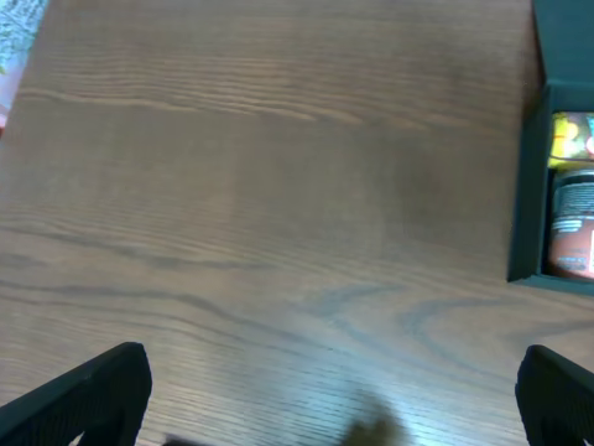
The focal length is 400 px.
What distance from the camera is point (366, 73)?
483mm

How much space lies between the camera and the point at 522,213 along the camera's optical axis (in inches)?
14.91

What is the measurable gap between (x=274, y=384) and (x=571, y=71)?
0.426 meters

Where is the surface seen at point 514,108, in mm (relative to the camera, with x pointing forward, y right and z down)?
(431, 244, -129)

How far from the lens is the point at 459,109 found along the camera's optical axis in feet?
1.461

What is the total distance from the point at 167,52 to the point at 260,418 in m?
0.478

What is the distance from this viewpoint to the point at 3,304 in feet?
1.757

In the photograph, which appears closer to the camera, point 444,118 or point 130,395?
point 130,395

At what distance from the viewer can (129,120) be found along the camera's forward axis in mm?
551

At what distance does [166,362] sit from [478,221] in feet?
1.244

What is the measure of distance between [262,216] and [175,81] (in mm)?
230

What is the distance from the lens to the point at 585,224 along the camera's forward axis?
32.5 cm

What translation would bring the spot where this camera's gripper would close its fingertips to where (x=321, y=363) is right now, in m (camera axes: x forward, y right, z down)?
(0.329, 0.019, 0.115)

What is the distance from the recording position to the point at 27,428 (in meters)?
0.064

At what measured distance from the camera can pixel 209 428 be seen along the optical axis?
438 millimetres

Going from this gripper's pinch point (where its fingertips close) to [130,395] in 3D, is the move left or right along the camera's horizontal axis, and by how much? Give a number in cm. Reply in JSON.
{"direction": "left", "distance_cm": 4.4}

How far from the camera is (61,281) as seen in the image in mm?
522

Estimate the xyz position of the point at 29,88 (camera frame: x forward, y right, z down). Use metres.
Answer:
(0.606, -0.384, -0.193)

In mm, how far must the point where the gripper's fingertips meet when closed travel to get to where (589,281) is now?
329

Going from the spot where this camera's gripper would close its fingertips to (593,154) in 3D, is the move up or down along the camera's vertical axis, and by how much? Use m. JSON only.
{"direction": "up", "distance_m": 0.097}

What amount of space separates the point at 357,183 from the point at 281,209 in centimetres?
9.2

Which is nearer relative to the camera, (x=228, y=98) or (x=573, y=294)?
(x=573, y=294)

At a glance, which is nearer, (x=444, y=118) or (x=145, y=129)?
(x=444, y=118)

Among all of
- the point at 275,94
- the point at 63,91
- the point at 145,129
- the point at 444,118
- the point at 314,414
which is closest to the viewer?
the point at 314,414

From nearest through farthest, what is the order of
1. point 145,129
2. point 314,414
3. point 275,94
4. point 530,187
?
1. point 530,187
2. point 314,414
3. point 275,94
4. point 145,129

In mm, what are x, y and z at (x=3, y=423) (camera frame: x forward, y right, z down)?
(63, -43, 30)

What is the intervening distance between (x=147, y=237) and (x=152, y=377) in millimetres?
163
